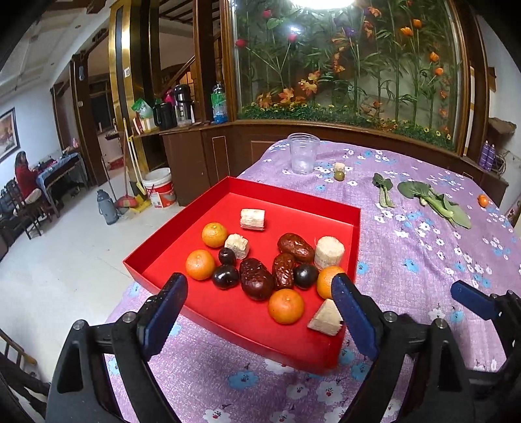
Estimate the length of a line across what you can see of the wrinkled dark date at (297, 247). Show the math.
Physical size ≈ 4.6 cm
Edges: (279, 238), (313, 256)
Size in the image = √((313 − 279)² + (256 − 238)²) = 38 px
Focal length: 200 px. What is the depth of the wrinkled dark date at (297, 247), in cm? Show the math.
Distance from the camera = focal length × physical size ÷ size in the image = 200 × 4.6 ÷ 38 = 24.2 cm
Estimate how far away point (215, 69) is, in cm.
129.3
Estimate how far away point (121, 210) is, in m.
1.806
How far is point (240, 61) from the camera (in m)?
1.137
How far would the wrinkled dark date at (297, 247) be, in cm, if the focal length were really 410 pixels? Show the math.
Distance from the camera = focal length × physical size ÷ size in the image = 410 × 4.6 ÷ 38 = 49.6 cm
